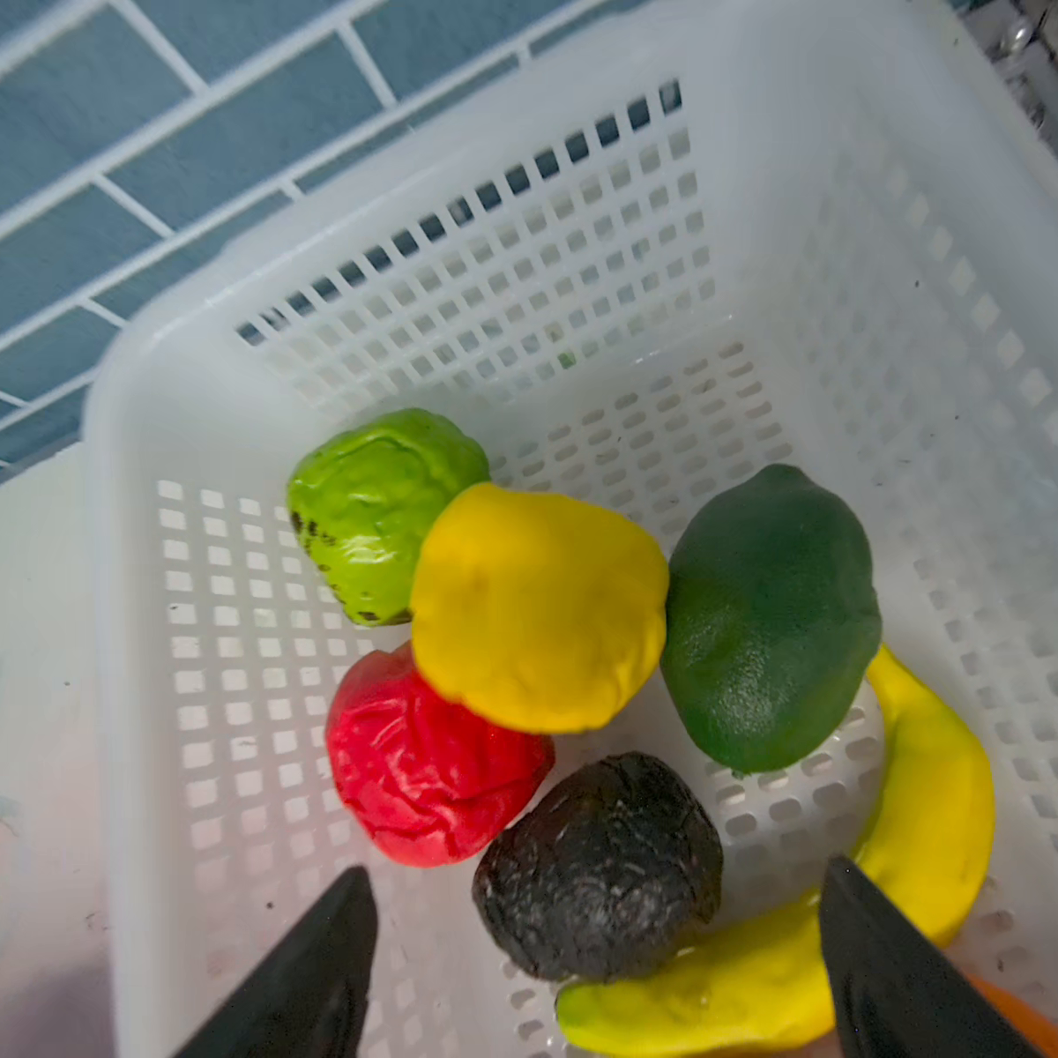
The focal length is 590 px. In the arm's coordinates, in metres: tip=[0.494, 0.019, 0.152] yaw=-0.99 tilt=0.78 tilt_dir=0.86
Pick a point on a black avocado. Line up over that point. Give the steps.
Black avocado: at (600, 875)
Where the gripper would land: (657, 817)
Error right in the image ≈ -0.015 m
Error up in the image ≈ -0.014 m
Image right, in the arm's axes = (cos(yaw), sin(yaw)) = (cos(-0.99), sin(-0.99)) = (0.549, -0.836)
Image up, in the arm's axes = (-sin(yaw), cos(yaw)) = (0.836, 0.549)
Move = error right × image right + error up × image up = -0.015 × (0.549, -0.836) + (-0.014) × (0.836, 0.549) = (-0.020, 0.005) m
Target = tip + move = (0.494, 0.019) + (-0.020, 0.005) = (0.474, 0.024) m
Distance to move = √((-0.020)² + 0.005²) = 0.021 m
Lined up before moving (within 0.02 m)? 0.021 ≥ 0.02, so no
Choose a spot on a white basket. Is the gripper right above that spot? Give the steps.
White basket: at (741, 244)
Where the gripper would land: (657, 817)
Error right in the image ≈ 0.036 m
Error up in the image ≈ 0.187 m
Image right, in the arm's axes = (cos(yaw), sin(yaw)) = (cos(-0.99), sin(-0.99)) = (0.549, -0.836)
Image up, in the arm's axes = (-sin(yaw), cos(yaw)) = (0.836, 0.549)
Move = error right × image right + error up × image up = 0.036 × (0.549, -0.836) + 0.187 × (0.836, 0.549) = (0.176, 0.073) m
Target = tip + move = (0.494, 0.019) + (0.176, 0.073) = (0.670, 0.092) m
Distance to move = √(0.176² + 0.073²) = 0.191 m
Lined up (within 0.02 m)? 0.191 ≥ 0.02, so no
